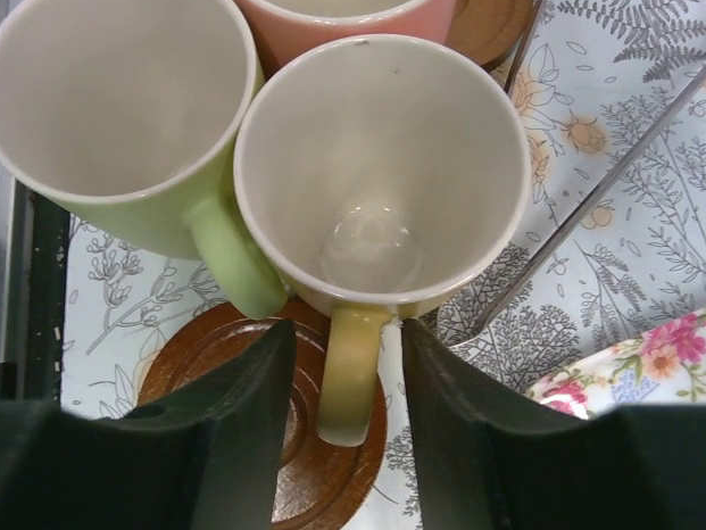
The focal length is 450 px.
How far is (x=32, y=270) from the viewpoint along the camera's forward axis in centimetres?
23.2

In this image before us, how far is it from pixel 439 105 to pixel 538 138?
0.391 ft

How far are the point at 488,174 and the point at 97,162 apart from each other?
0.144 metres

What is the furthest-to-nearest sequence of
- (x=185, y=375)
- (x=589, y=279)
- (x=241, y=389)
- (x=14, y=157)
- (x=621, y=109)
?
1. (x=621, y=109)
2. (x=589, y=279)
3. (x=185, y=375)
4. (x=14, y=157)
5. (x=241, y=389)

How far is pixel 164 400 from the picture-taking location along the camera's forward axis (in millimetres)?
81

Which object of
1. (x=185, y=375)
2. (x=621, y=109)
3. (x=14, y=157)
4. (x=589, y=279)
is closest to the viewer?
(x=14, y=157)

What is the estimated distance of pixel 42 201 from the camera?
238 millimetres

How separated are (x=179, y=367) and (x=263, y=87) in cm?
13.0

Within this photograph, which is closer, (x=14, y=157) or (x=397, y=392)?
(x=14, y=157)

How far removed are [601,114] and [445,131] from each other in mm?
143

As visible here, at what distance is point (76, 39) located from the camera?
0.149 m

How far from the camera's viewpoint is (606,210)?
0.742 ft

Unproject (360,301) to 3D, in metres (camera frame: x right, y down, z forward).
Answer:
(0.002, 0.009, 0.115)

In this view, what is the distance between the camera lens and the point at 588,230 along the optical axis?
223 mm

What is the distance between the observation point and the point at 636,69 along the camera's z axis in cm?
24.7

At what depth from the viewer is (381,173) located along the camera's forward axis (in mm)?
188

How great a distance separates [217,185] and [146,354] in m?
0.116

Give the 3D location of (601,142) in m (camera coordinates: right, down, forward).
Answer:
(0.132, -0.065, 0.236)

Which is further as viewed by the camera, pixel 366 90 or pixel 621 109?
pixel 621 109

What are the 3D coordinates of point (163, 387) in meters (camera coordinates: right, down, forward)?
(-0.083, 0.054, 0.194)

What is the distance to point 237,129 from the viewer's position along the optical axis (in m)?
0.124

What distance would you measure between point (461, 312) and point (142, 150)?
0.162 meters
